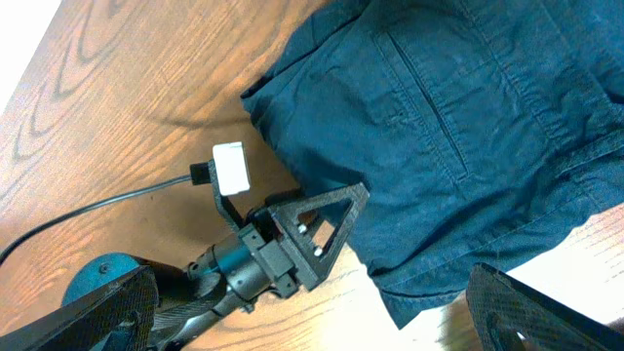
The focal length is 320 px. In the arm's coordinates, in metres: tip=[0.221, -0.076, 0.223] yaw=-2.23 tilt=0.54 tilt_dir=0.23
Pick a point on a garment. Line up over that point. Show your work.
Garment: at (443, 100)
Going straight down, the gripper lands at: (409, 190)
Error right in the picture ≈ 0.026 m
Error up in the picture ≈ 0.081 m
Picture right, in the arm's axes = (cos(yaw), sin(yaw)) = (cos(-2.23), sin(-2.23)) = (-0.612, -0.790)
Picture up, in the arm's axes = (-sin(yaw), cos(yaw)) = (0.790, -0.612)
Move = error right × picture right + error up × picture up = 0.026 × (-0.612, -0.790) + 0.081 × (0.790, -0.612) = (0.048, -0.070) m
New position = tip + move = (0.221, -0.076) + (0.048, -0.070) = (0.269, -0.146) m
Distance to move = √(0.048² + (-0.070)²) = 0.085 m
Lined up before the move (within 0.02 m)? 0.085 ≥ 0.02, so no
